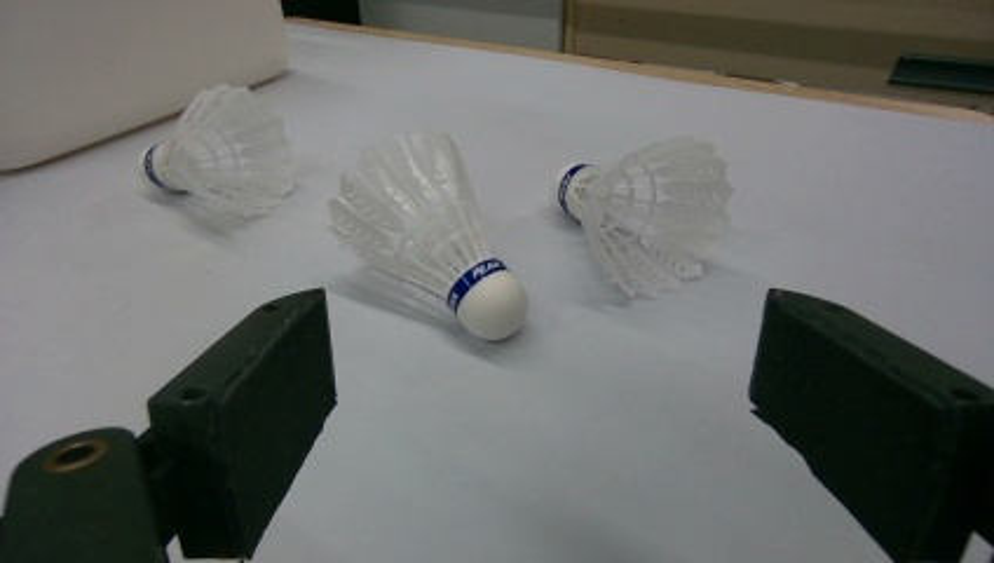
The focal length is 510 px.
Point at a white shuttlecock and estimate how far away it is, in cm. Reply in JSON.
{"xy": [404, 221], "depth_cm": 18.6}
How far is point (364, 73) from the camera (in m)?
0.441
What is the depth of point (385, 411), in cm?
16.4
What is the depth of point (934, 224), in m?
0.236
